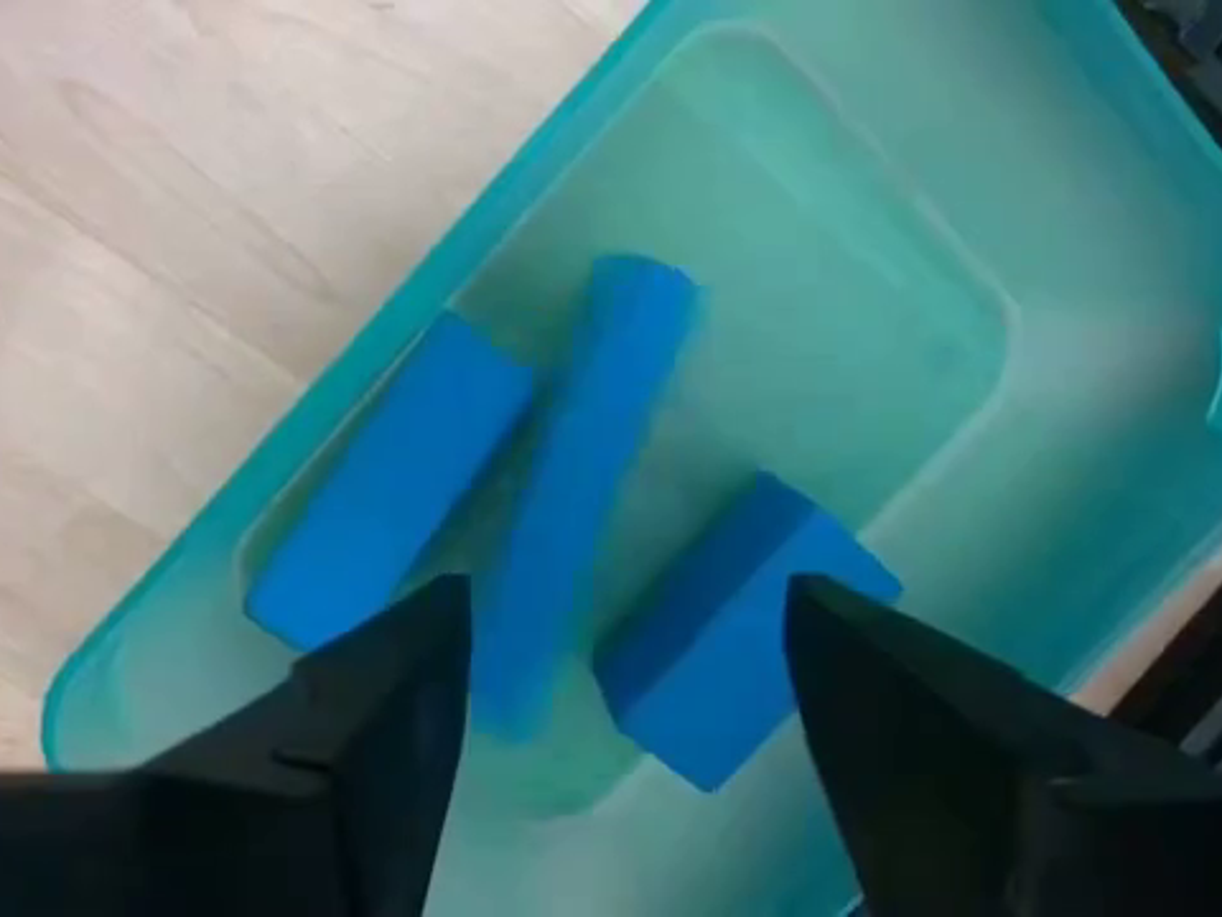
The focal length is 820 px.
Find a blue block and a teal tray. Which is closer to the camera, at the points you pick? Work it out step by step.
Blue block: pixel (691, 666), depth ≈ 16.6 cm
Teal tray: pixel (1019, 347), depth ≈ 19.3 cm
Comparison: 16.6 < 19.3
Answer: blue block
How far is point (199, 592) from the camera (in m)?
0.182
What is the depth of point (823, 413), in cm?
19.2
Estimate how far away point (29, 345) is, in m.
0.166
